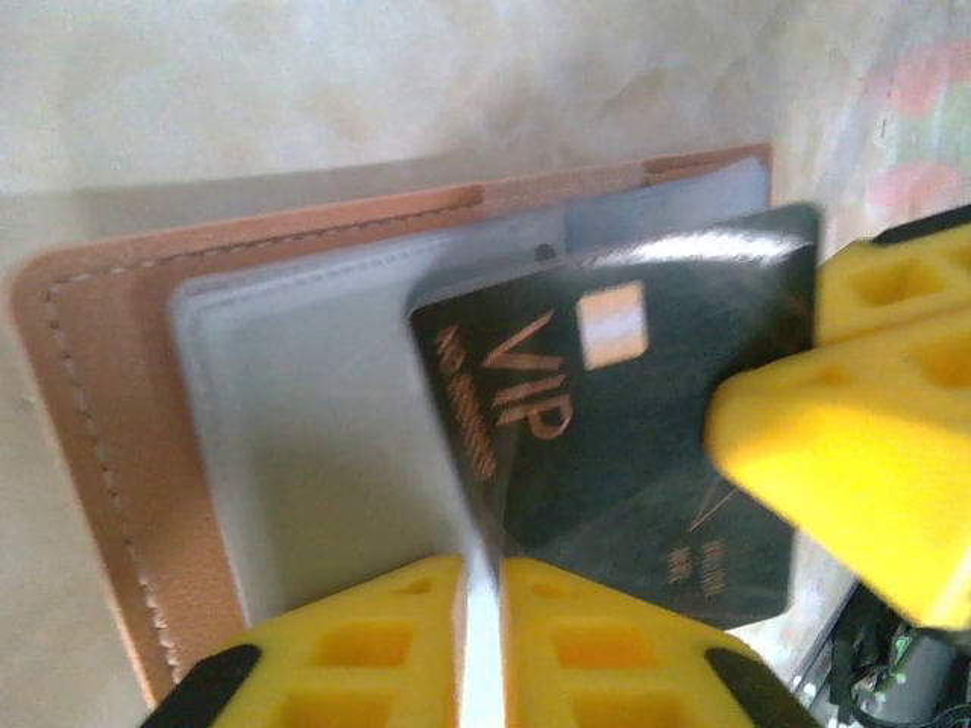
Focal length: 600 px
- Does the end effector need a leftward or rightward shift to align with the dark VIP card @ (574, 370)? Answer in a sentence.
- To reach the dark VIP card @ (574, 370), the hand has to go right.
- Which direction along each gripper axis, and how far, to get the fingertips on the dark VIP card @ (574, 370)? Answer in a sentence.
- Using the gripper's own axes, the move from the fingertips to the dark VIP card @ (574, 370) is 0.5 inches right, 1.4 inches up and 0.3 inches forward.
